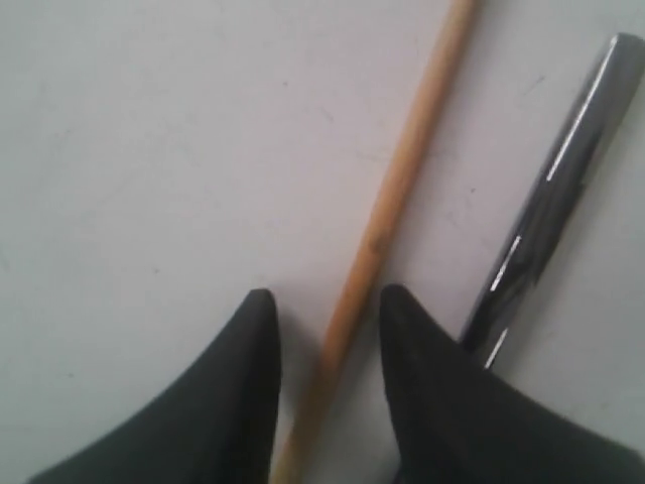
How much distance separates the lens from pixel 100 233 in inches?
5.16

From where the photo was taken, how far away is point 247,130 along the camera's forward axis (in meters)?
0.13

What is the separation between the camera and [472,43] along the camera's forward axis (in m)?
0.12

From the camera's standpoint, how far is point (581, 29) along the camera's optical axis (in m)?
0.12

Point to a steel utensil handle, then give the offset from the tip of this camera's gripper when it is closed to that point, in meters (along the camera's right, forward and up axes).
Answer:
(549, 213), offset (0.054, 0.002, 0.035)

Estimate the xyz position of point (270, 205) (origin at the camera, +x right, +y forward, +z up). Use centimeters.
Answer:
(-1.3, 12.8, 0.4)

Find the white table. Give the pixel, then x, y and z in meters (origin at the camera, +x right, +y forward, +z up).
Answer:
[150, 131], at (-0.044, 0.128, 0.023)

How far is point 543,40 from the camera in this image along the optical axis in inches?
4.83

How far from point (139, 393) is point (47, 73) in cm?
8.7

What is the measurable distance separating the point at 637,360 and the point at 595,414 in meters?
0.02

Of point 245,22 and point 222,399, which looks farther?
point 245,22

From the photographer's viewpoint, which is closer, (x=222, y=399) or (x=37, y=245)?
(x=222, y=399)

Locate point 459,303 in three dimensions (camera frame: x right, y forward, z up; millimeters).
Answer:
(36, 129, -22)

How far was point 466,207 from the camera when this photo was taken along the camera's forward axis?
0.13m

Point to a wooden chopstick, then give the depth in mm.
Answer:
[403, 171], 125 mm

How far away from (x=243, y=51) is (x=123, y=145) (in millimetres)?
39

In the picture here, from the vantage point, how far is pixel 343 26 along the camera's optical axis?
123mm

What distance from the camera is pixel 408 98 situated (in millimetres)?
125

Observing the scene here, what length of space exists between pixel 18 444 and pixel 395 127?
0.13 meters
